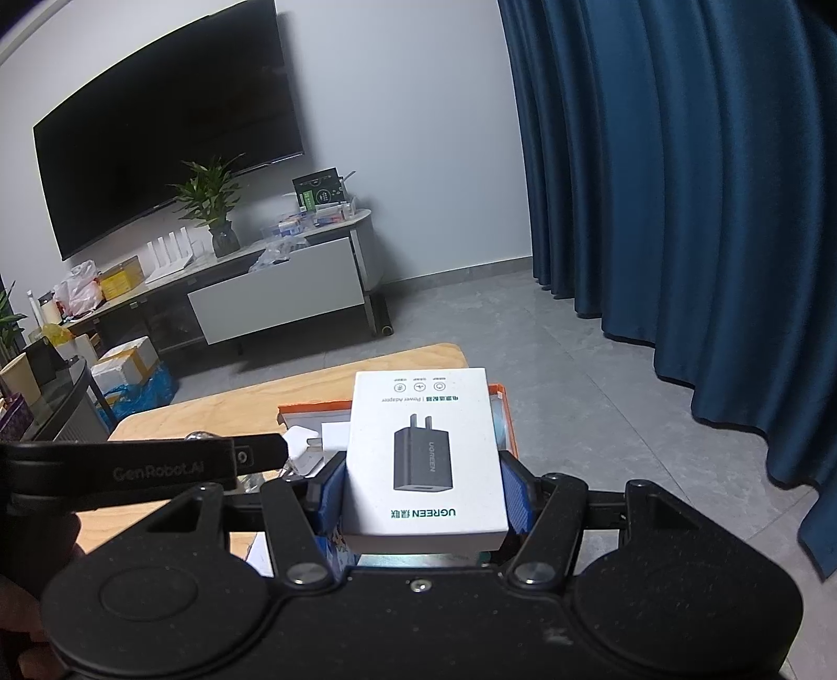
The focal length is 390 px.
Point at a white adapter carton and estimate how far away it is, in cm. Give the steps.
Pixel: (421, 455)
Edge pixels: (347, 464), (498, 460)
Apparent size = sqrt((498 - 347)**2 + (464 - 460)**2) = 151 px
Actual size ~ 5.2 cm
Distance from the camera = focal length * actual size / apparent size = 390 * 5.2 / 151 = 13.4 cm
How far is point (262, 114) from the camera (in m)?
1.242
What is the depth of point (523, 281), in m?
1.761
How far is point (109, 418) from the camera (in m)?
0.755
